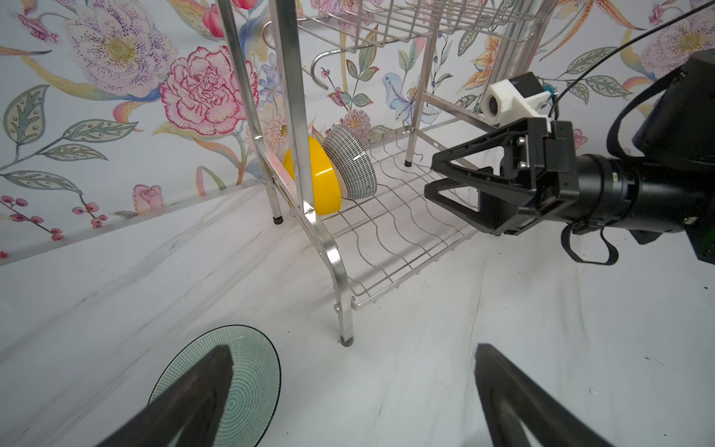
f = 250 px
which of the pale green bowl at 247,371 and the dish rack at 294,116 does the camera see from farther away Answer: The pale green bowl
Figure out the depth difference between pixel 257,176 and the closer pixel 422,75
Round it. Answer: About 0.12 meters
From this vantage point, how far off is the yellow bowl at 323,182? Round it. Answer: About 0.32 meters
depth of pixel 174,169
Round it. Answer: About 0.47 meters
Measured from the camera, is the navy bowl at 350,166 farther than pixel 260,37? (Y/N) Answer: N
